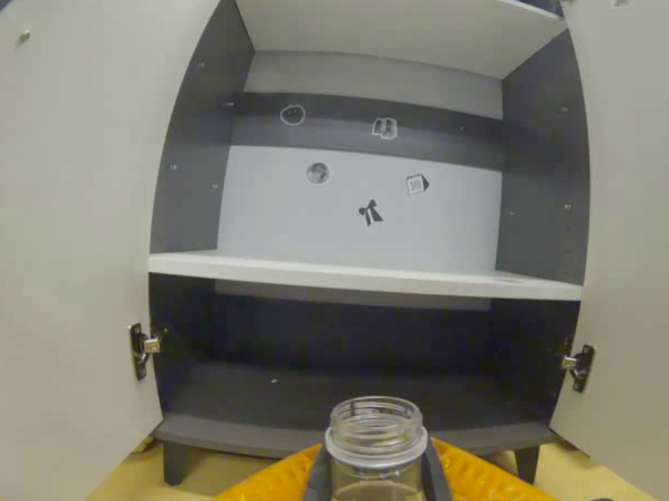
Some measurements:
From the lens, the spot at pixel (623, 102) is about 0.27 meters away.
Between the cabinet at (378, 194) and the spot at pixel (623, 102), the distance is 0.42 meters.
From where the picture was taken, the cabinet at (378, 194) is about 0.60 meters away.
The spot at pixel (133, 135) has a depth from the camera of 0.27 meters.
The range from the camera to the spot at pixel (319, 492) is 0.10 meters.
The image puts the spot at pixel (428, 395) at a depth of 0.47 meters.
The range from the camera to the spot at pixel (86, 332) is 0.23 meters.
